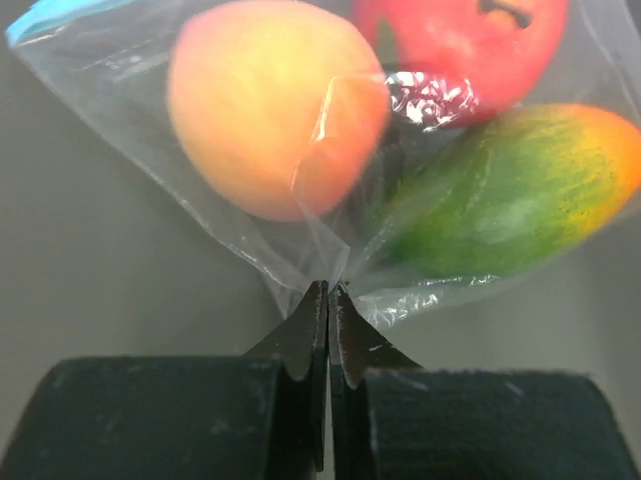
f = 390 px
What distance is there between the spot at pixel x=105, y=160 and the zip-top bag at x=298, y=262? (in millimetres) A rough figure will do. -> 88 millimeters
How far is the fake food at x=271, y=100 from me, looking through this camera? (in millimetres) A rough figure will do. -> 111 millimeters
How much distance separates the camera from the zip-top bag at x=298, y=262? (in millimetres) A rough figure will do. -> 156 millimeters
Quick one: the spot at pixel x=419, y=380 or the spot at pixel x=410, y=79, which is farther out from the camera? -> The spot at pixel x=410, y=79
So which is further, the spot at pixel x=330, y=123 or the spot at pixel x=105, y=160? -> The spot at pixel x=105, y=160
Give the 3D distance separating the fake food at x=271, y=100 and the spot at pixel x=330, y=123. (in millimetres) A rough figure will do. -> 18 millimeters
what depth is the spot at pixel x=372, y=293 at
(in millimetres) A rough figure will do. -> 162 millimeters
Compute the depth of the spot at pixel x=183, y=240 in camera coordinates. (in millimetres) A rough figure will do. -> 154 millimeters
